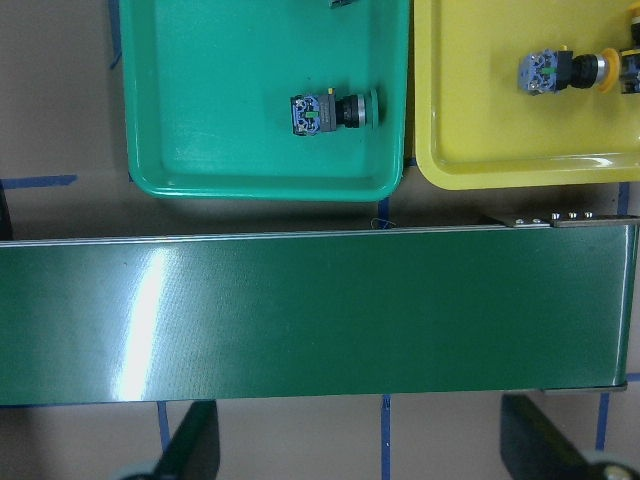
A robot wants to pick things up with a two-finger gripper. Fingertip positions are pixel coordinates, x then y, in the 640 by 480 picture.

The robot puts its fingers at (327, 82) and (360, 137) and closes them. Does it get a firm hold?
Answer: Yes

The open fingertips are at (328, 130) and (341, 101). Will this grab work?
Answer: No

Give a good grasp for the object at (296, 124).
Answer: [[330, 78], [338, 143]]

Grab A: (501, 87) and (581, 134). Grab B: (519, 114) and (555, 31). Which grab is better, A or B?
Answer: B

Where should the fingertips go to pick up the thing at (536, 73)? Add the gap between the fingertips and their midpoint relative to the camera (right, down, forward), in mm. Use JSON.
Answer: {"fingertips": [[560, 103], [564, 43]], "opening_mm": 53, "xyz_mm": [222, -154, 428]}

